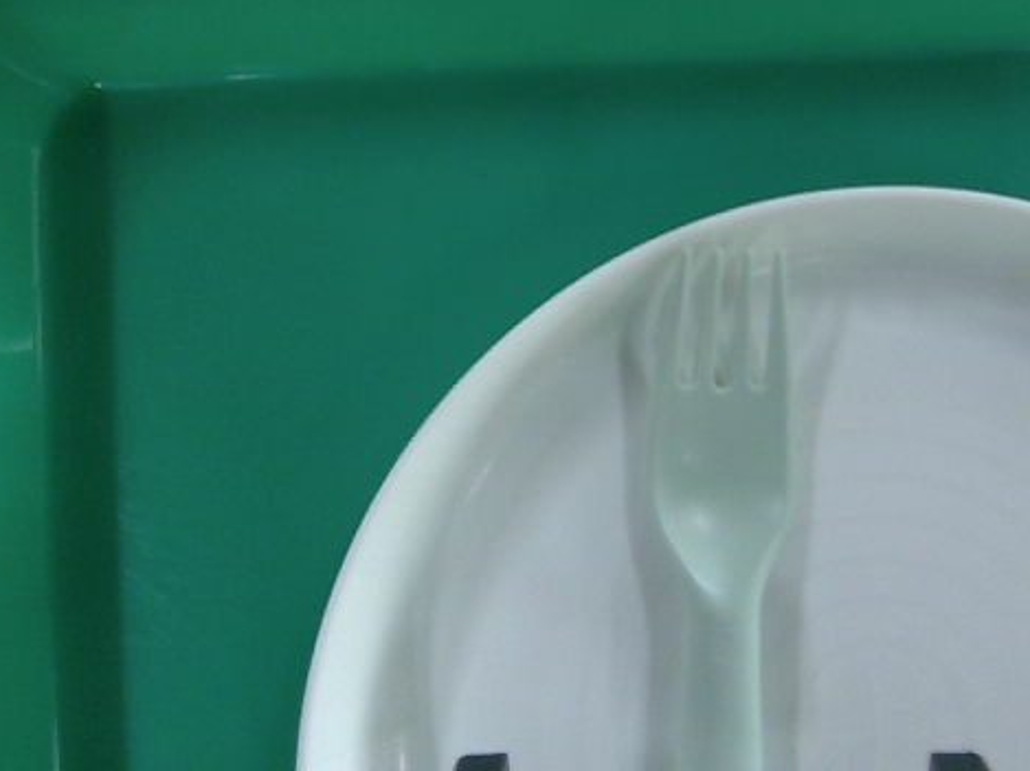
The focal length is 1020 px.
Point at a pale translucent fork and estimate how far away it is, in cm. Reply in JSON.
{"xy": [721, 407], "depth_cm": 17.3}
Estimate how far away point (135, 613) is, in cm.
17.6
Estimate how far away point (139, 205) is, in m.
0.180
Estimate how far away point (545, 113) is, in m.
0.183
